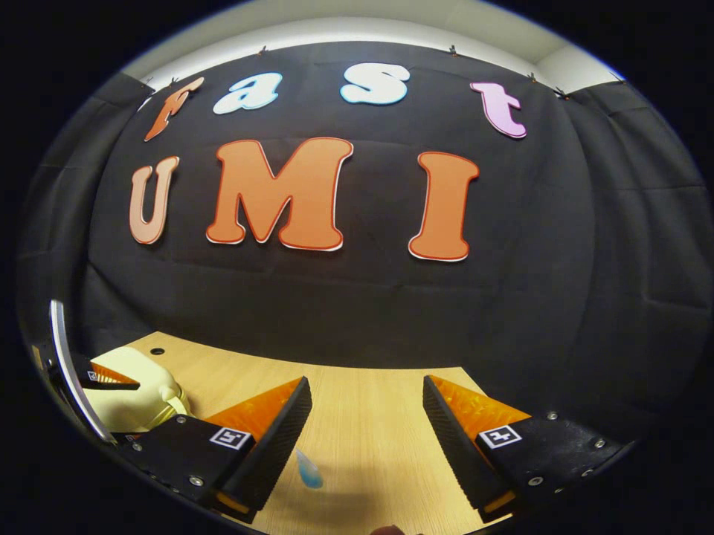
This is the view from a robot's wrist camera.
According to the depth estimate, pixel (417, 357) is 598 mm from the camera.
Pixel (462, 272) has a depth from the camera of 542 mm.
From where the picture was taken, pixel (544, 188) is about 488 mm away.
